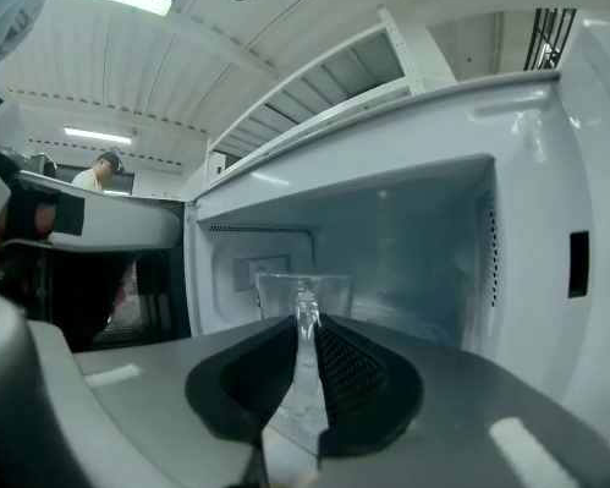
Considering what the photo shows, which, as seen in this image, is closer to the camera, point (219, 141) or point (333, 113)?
point (333, 113)

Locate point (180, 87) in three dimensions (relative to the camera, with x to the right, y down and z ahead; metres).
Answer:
(-1.653, -1.962, 1.645)

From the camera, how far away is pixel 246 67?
54.89 inches

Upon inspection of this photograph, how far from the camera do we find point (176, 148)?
125.12 inches

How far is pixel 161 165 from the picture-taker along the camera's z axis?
361.7 cm

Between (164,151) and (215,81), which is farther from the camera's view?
(164,151)

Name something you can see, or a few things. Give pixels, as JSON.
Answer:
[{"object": "clear cup", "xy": [297, 286]}]

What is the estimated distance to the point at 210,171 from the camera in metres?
4.662

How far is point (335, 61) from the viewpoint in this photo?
0.738 metres

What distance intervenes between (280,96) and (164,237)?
4.466 feet

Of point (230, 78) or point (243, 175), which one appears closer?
point (243, 175)

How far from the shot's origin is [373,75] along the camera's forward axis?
2.679 feet

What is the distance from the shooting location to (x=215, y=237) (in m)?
0.249

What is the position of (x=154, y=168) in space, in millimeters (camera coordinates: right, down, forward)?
(-3617, -1714, 3519)

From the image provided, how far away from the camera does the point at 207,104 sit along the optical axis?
208.2cm

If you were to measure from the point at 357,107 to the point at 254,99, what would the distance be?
88.90 inches

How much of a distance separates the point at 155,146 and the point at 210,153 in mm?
2600

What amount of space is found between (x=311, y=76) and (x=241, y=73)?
59.29 inches
